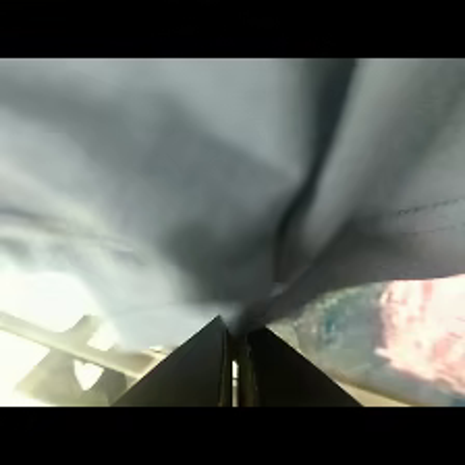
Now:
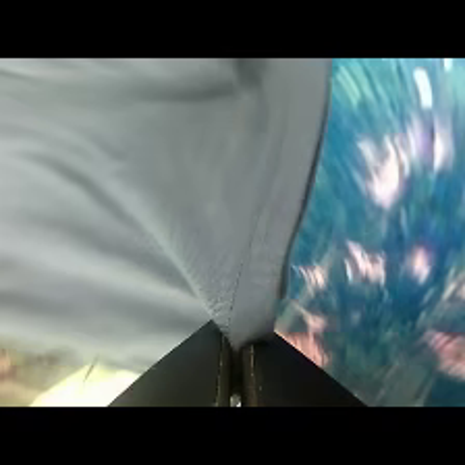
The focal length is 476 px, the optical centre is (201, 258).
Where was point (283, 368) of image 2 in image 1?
on the gripper
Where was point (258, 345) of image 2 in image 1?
on the gripper
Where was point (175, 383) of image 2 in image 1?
on the gripper
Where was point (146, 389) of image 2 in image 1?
on the gripper
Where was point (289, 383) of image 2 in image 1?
on the gripper
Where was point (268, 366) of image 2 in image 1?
on the gripper
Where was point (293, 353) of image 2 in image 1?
on the gripper
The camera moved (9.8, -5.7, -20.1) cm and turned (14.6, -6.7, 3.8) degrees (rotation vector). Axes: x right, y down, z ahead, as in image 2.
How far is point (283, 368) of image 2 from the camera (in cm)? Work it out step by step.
In image 1: it moves with the camera, so can't triangulate
Depth ≈ 11.7 cm
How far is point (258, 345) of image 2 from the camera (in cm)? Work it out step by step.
In image 1: it moves with the camera, so can't triangulate
Depth ≈ 13.4 cm
